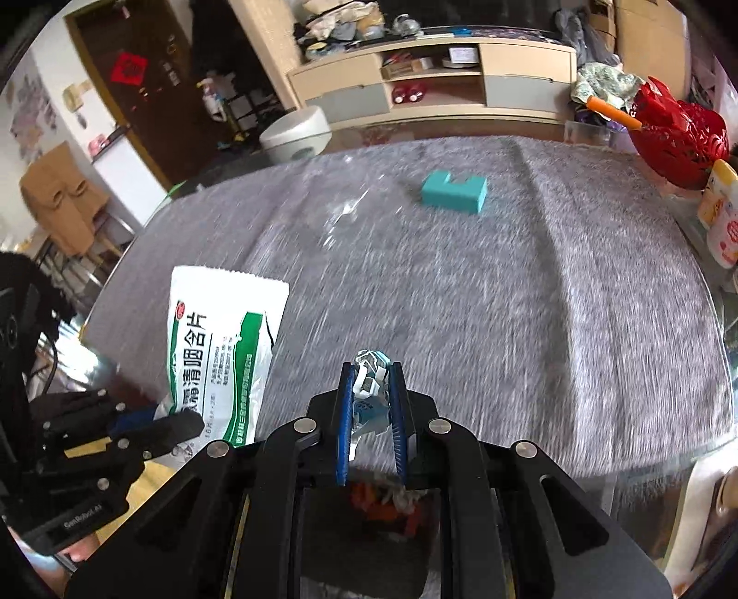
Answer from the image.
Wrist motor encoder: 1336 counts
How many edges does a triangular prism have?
Nine edges

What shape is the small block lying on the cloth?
It is a rectangular block with a notch cut into its top edge.

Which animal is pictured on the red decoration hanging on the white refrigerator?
The red decoration is actually hanging on a dark brown door, not on a white refrigerator.

Tell me which of the teal block at x=455, y=191 and the crumpled scrap at x=369, y=387 is more distant from the lens.
the teal block

The spot at pixel x=300, y=87: more than 800 millimetres from the lens or not? Reply YES or NO.
YES

Need depth of the spot at pixel x=282, y=215 from the camera. Answer in mm. A rough figure will do.
334 millimetres

Estimate the camera's range to the spot at pixel x=326, y=92. Answer in mm. A rough figure will do.
1203 millimetres

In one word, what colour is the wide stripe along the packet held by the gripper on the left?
Green

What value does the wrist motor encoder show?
The wrist motor encoder shows 1336 counts.

